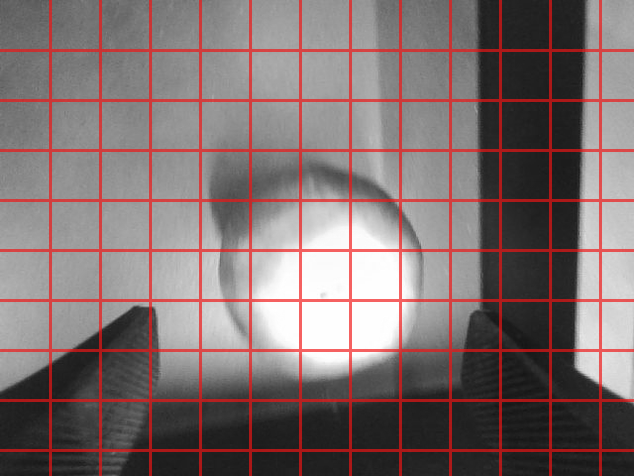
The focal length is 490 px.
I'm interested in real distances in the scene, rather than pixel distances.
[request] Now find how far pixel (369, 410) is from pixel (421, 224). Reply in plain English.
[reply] ~3.7 inches
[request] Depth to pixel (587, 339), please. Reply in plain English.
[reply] I'd say 7.6 inches.
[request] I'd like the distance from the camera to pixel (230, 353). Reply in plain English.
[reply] Depth: 9.0 inches.
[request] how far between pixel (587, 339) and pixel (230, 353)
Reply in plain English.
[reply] approx 5.9 inches
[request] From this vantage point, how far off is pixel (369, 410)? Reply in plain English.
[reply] It's 9.5 inches away.
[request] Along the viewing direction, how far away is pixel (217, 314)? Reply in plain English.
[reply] Looks like 8.8 inches.
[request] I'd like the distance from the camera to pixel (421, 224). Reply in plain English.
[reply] About 8.8 inches.
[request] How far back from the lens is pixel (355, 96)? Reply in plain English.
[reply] It's 8.2 inches away.
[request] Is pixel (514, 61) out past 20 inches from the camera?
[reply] no
